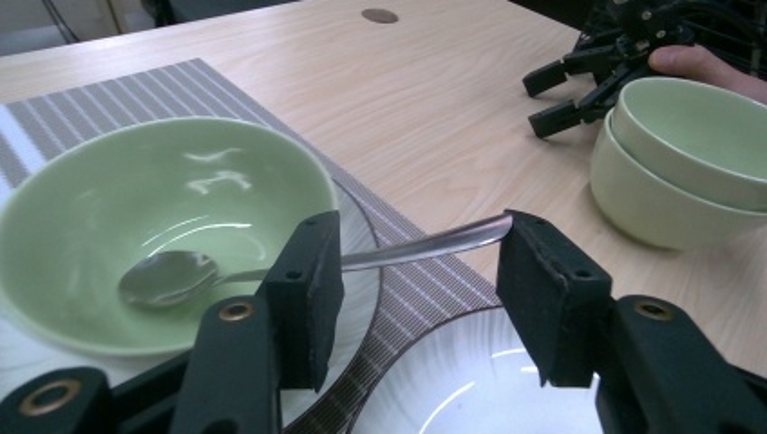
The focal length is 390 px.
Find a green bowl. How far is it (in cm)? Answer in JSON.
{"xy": [154, 225], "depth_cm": 19.9}
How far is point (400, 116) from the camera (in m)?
0.355
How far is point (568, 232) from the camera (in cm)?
28.4
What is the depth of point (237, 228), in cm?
21.4
